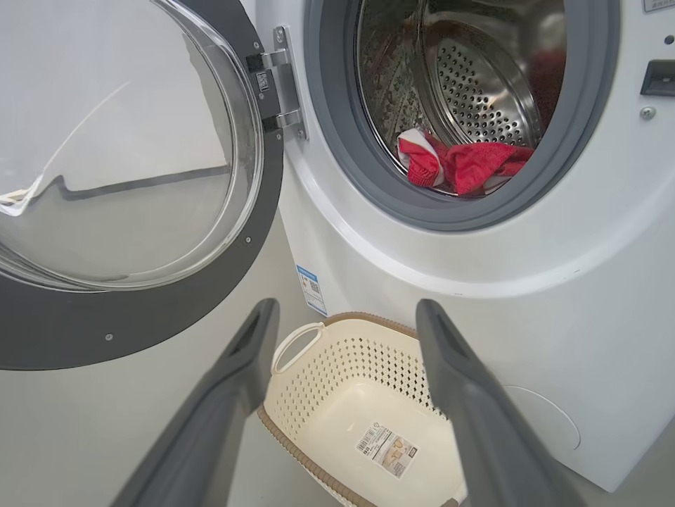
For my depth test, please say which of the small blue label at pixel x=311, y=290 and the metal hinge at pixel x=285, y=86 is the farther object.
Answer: small blue label
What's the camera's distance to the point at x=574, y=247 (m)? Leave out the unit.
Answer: 0.301
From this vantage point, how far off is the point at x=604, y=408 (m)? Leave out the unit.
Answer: 0.332
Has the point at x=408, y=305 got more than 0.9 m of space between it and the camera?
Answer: No
